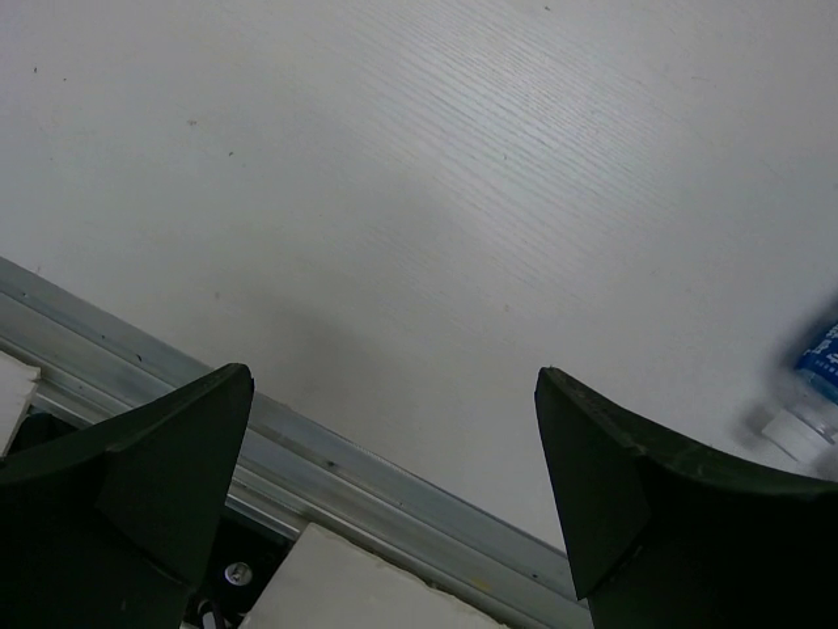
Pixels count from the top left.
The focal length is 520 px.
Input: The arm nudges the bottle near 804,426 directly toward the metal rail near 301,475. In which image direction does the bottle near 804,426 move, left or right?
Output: Left.
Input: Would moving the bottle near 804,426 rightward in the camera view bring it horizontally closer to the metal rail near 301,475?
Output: No.
